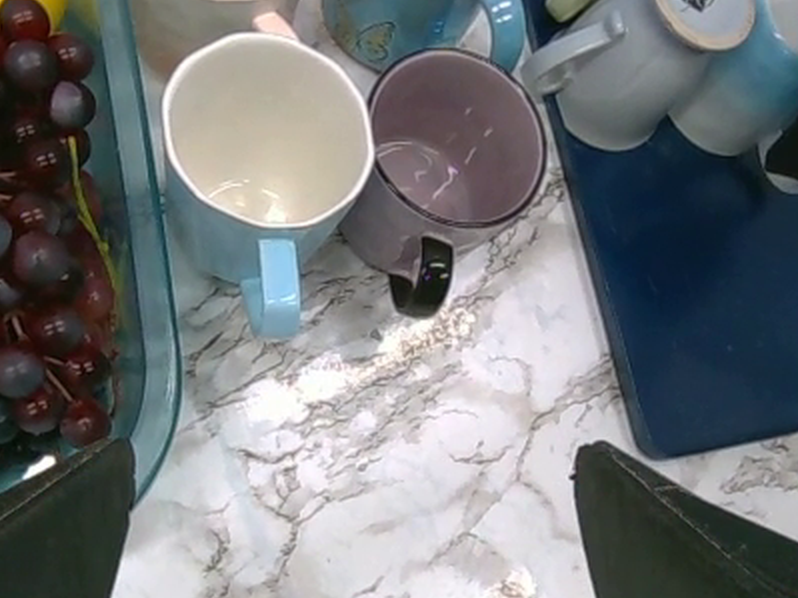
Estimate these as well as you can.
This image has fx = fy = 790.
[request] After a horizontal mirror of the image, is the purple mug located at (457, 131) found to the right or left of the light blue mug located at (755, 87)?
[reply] right
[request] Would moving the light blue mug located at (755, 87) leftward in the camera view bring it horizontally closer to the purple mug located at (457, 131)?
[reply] yes
